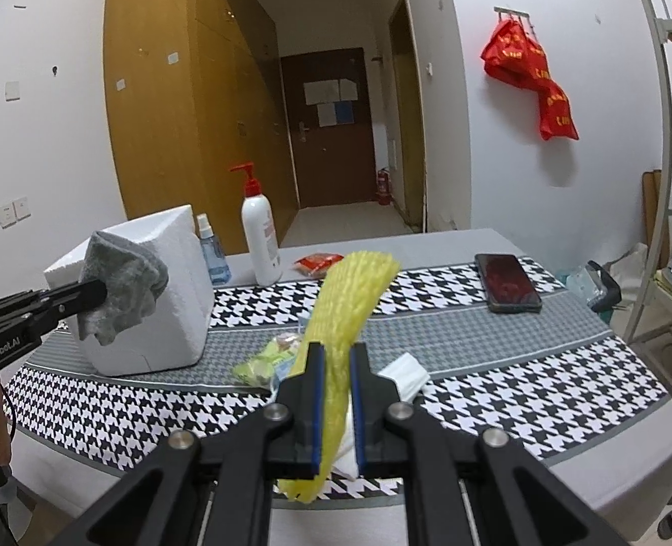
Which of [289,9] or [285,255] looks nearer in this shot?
[285,255]

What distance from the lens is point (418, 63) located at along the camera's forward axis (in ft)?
5.568

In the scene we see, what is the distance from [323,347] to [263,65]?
3.264 meters

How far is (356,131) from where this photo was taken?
11.883 ft

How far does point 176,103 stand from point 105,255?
59.28 inches

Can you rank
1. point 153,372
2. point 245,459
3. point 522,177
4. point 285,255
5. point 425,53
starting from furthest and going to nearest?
point 425,53 > point 522,177 > point 285,255 > point 153,372 > point 245,459

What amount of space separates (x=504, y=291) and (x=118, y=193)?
73.58 inches

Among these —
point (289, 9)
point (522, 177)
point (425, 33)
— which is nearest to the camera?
point (522, 177)

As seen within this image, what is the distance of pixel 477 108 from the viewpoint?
1.142 m

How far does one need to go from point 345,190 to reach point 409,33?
221.4cm

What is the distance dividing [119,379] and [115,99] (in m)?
1.696

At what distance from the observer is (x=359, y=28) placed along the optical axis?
2991 mm

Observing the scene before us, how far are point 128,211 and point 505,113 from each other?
80.96 inches

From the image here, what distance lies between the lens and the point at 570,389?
227mm

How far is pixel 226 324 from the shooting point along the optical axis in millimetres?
417

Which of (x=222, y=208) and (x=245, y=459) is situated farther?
(x=222, y=208)

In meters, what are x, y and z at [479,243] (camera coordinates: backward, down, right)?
(-0.567, -0.057, 0.283)

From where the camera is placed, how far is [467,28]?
38.20 inches

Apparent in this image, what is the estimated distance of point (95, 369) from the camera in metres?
0.331

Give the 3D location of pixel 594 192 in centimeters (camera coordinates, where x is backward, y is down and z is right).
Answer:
(-125.5, -45.0, 145.5)

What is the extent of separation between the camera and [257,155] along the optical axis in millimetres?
2352

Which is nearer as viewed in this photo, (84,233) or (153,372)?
(153,372)

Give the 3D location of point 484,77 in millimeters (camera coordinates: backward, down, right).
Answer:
(-1071, -873, 665)
